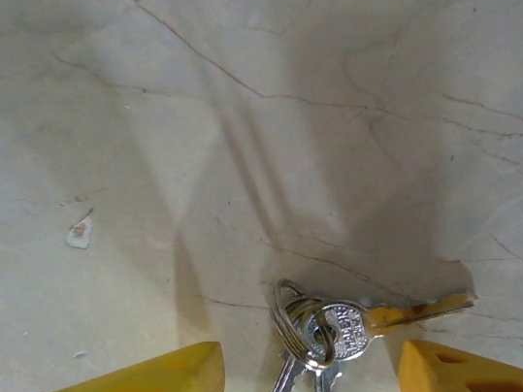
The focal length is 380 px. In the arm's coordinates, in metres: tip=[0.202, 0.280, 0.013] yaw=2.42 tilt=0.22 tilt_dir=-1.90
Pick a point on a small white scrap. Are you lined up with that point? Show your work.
Small white scrap: pixel (79, 235)
Spot straight below the gripper: (312, 362)
Offset right in the image: about -0.056 m
Offset up in the image: about 0.032 m
Image right, in the arm's axes = (cos(yaw), sin(yaw)) = (cos(2.42), sin(2.42)) = (-0.751, 0.661)
Image up, in the arm's axes = (-sin(yaw), cos(yaw)) = (-0.661, -0.751)
Move = offset right * image right + offset up * image up = -0.056 * (-0.751, 0.661) + 0.032 * (-0.661, -0.751) = (0.021, -0.061) m
New position = tip + move = (0.202, 0.280) + (0.021, -0.061) = (0.223, 0.219) m
Distance to move = sqrt(0.021^2 + (-0.061)^2) = 0.065 m
Lined up (within 0.02 m)? 0.065 >= 0.02, so no
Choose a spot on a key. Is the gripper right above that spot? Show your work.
Key: pixel (311, 333)
Spot straight below the gripper: (312, 362)
Offset right in the image: about 0.000 m
Offset up in the image: about 0.009 m
Image right, in the arm's axes = (cos(yaw), sin(yaw)) = (cos(2.42), sin(2.42)) = (-0.751, 0.661)
Image up, in the arm's axes = (-sin(yaw), cos(yaw)) = (-0.661, -0.751)
Move = offset right * image right + offset up * image up = 0.000 * (-0.751, 0.661) + 0.009 * (-0.661, -0.751) = (-0.006, -0.007) m
New position = tip + move = (0.202, 0.280) + (-0.006, -0.007) = (0.196, 0.273) m
Distance to move = sqrt((-0.006)^2 + (-0.007)^2) = 0.009 m
Lined up (within 0.02 m)? 0.009 < 0.02, so yes
